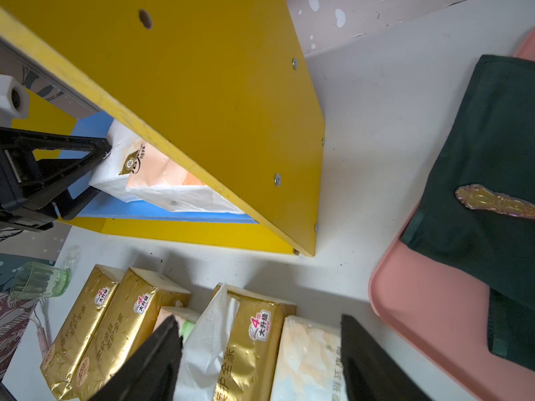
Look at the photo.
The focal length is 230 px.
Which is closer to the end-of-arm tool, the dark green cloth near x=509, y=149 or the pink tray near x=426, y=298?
The pink tray.
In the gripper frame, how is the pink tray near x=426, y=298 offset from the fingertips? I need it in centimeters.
Right: 16.6 cm, down: 9.4 cm, forward: 9.6 cm.
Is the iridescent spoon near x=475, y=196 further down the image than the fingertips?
No.
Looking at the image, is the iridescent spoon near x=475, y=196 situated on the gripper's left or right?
Right.
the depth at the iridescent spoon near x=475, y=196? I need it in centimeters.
22.6 cm.
